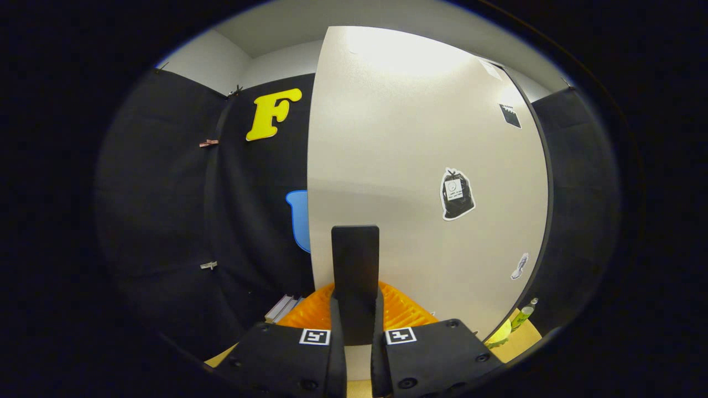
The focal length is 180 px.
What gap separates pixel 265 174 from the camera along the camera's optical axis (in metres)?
0.721

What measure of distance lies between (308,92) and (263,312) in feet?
4.289

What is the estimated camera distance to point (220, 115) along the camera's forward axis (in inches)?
26.91

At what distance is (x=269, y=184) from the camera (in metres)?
0.723

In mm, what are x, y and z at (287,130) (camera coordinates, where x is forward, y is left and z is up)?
(709, 323, 391)

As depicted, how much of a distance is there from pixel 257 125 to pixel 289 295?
0.959 meters

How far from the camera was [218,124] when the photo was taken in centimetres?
68.4

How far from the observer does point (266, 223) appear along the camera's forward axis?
0.727 m

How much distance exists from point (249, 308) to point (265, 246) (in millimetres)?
456

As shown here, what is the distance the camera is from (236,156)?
0.711 metres

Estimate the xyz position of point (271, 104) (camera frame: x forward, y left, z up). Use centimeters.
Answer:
(69.5, 43.6, 58.3)

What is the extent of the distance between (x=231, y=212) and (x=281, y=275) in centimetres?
41.8

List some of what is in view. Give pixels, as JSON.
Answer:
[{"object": "pale shoe cabinet door", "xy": [420, 165]}]

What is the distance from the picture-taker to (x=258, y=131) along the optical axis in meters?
0.706

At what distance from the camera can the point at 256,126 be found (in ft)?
2.308
